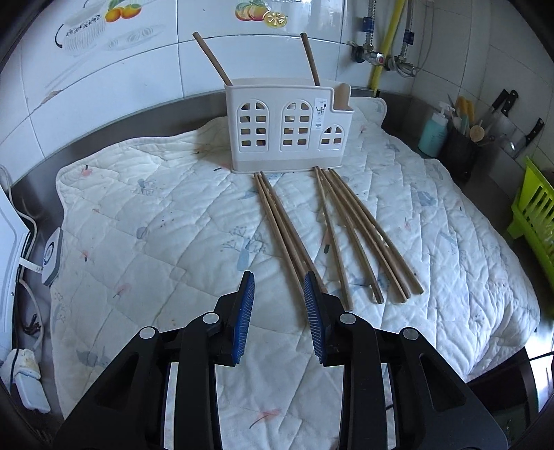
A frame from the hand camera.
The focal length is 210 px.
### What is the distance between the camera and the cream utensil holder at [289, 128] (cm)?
about 28.5 cm

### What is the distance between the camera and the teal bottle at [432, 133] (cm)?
about 41.5 cm

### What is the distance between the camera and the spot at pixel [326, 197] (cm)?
about 29.8 cm

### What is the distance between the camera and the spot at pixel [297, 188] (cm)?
about 30.8 cm

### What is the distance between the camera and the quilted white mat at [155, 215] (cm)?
about 26.2 cm

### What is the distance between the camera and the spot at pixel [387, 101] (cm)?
about 46.0 cm

